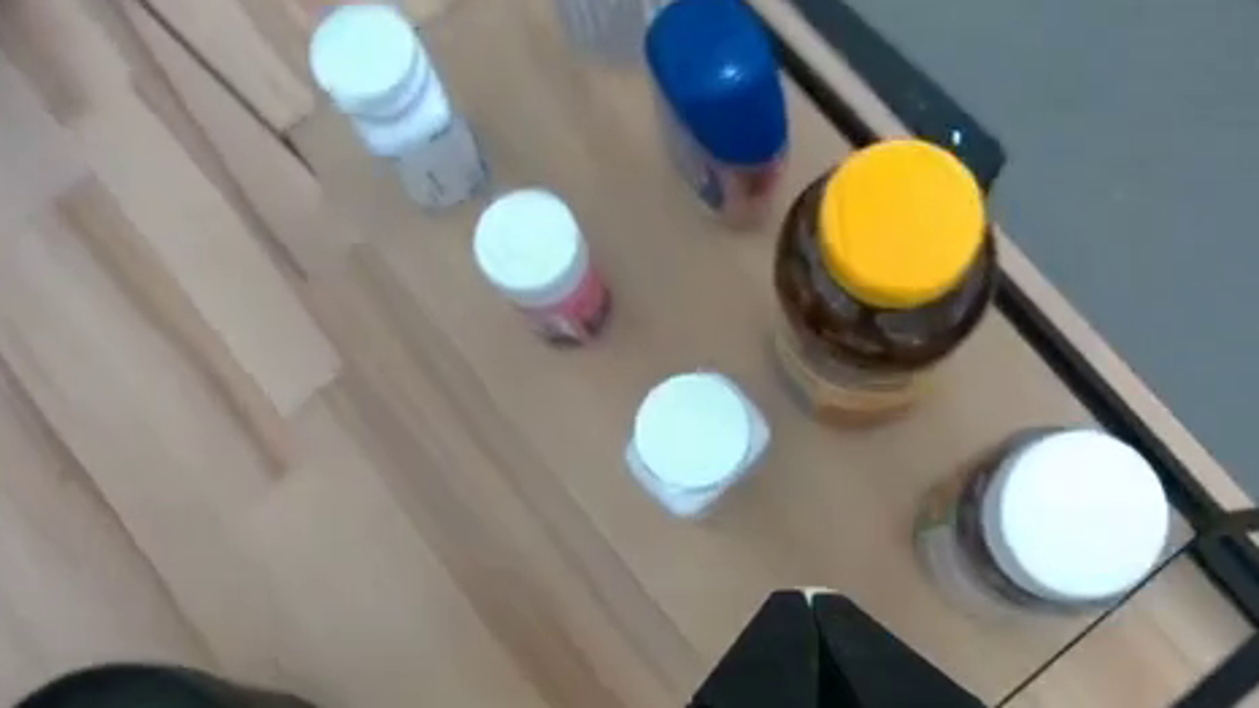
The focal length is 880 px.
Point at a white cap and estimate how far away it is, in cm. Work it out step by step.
Pixel: (1073, 512)
Edge pixels: (1014, 455), (1138, 579)
Apparent span = √((1138 - 1014)² + (579 - 455)²) = 175 px
Actual span ≈ 5.1 cm
Depth = focal length × actual span / apparent span = 880 × 5.1 / 175 = 25.6 cm
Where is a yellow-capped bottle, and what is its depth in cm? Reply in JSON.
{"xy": [887, 266], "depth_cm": 25.3}
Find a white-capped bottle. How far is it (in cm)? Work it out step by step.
Pixel: (371, 63)
Edge pixels: (356, 129), (440, 81)
Apparent span = √((440 - 356)² + (129 - 81)²) = 97 px
Actual span ≈ 3.8 cm
Depth = focal length × actual span / apparent span = 880 × 3.8 / 97 = 34.5 cm
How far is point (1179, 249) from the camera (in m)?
1.29
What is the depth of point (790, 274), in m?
0.29
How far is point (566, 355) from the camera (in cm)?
39.0
